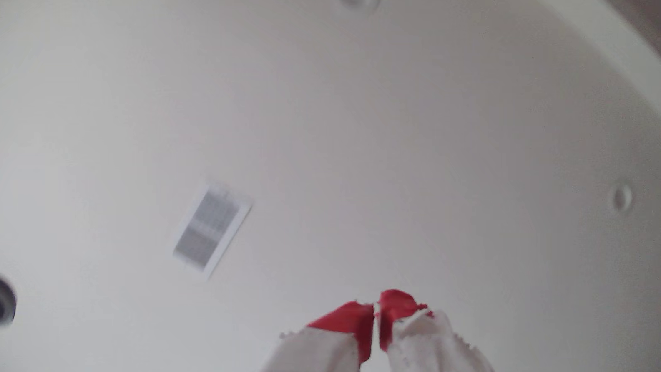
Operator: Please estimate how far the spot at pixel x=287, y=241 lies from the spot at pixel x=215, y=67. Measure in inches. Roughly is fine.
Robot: Around 15 in
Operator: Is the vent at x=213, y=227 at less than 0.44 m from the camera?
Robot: No
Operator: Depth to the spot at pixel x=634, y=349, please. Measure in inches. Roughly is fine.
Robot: Around 42 in
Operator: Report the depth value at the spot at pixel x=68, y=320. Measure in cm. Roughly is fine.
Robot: Around 97 cm
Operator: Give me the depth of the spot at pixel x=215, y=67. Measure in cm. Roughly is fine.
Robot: Around 102 cm
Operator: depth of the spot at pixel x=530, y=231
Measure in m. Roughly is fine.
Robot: Around 1.05 m
